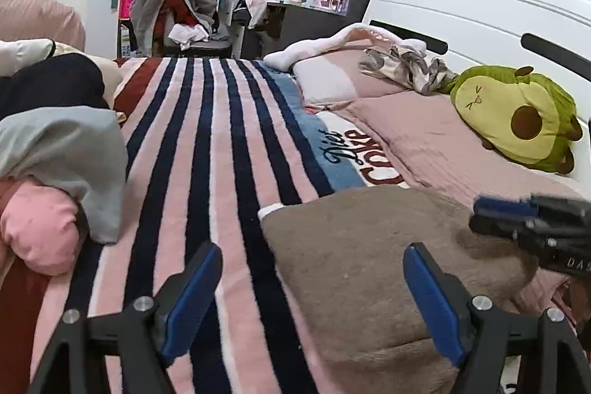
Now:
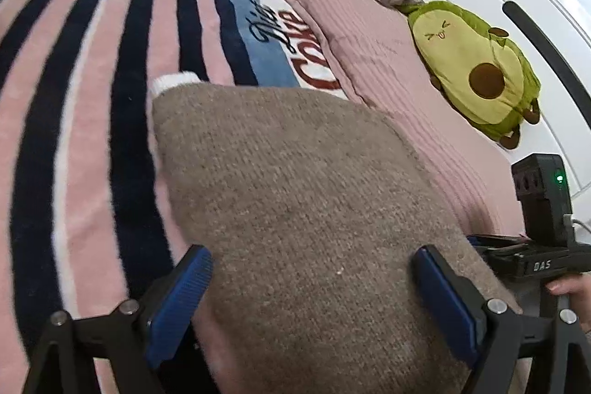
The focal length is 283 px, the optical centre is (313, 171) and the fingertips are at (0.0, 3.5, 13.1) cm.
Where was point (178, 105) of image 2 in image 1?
[274, 220]
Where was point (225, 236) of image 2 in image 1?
[308, 284]
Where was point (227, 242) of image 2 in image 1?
[309, 288]
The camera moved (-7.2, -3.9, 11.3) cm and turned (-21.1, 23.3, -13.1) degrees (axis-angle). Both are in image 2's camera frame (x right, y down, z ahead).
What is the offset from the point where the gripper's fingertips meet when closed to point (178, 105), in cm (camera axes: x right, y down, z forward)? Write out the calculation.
Match in image 1: (274, 220)
Lens distortion: too large to triangulate
Depth: about 16.2 cm
Right of the camera: about -8.6 cm
Down from the camera: about -4.2 cm
Offset = (right, down, depth) - fingertips = (-8.6, -4.2, 16.2) - (0.0, 3.5, 13.1) = (-8.6, -7.7, 3.1) cm
Is that point where the fingertips would close? no
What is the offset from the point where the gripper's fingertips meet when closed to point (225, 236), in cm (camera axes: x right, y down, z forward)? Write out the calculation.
Match in image 1: (308, 284)
Lens distortion: too large to triangulate
Depth: about 12.0 cm
Right of the camera: about -3.9 cm
Down from the camera: about 2.9 cm
Offset = (right, down, depth) - fingertips = (-3.9, 2.9, 12.0) - (0.0, 3.5, 13.1) = (-3.9, -0.6, -1.1) cm
Is that point where the fingertips would close? maybe
